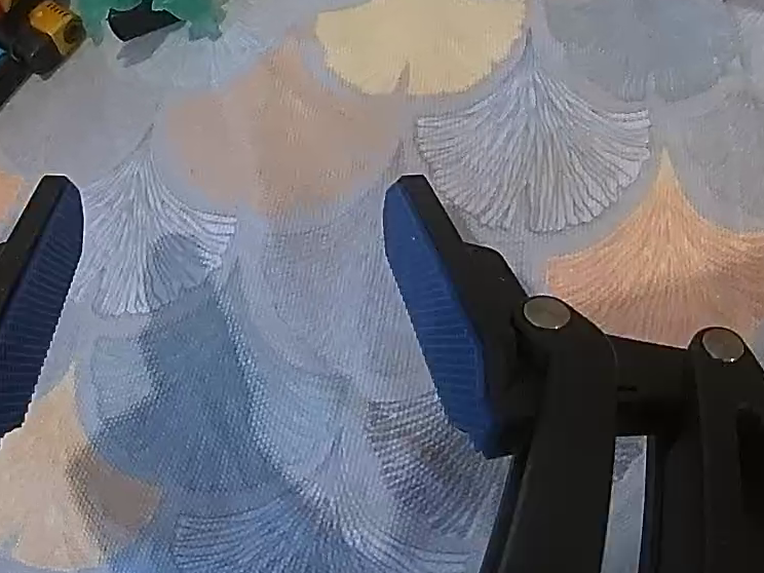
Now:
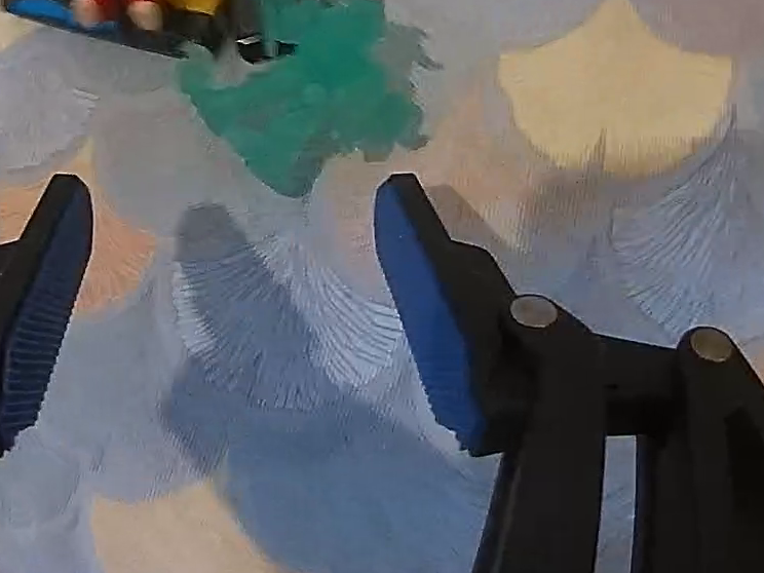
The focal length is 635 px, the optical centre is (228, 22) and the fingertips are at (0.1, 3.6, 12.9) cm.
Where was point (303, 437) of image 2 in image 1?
[145, 341]
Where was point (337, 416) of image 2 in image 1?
[174, 317]
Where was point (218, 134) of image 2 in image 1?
[76, 92]
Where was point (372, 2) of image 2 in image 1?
out of view
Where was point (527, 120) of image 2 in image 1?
[338, 61]
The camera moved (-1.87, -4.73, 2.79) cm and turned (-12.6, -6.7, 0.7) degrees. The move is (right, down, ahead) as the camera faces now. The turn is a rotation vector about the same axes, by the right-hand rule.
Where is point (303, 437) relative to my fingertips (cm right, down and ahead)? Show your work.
Match in image 1: (145, 341)
Lens distortion: too large to triangulate
Depth ≈ 11.2 cm
Right of the camera ≈ 1.6 cm
Down from the camera ≈ 8.7 cm
From the fingertips = (right, down, depth) - fingertips = (1.6, 8.7, 11.2) - (0.1, 3.6, 12.9) = (1.5, 5.1, -1.7) cm
Is that point where the fingertips would close? no
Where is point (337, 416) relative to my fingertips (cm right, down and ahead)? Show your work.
Match in image 1: (174, 317)
Lens distortion: too large to triangulate
Depth ≈ 11.2 cm
Right of the camera ≈ 2.3 cm
Down from the camera ≈ 8.2 cm
From the fingertips = (right, down, depth) - fingertips = (2.3, 8.2, 11.2) - (0.1, 3.6, 12.9) = (2.2, 4.6, -1.7) cm
Is that point where the fingertips would close? no
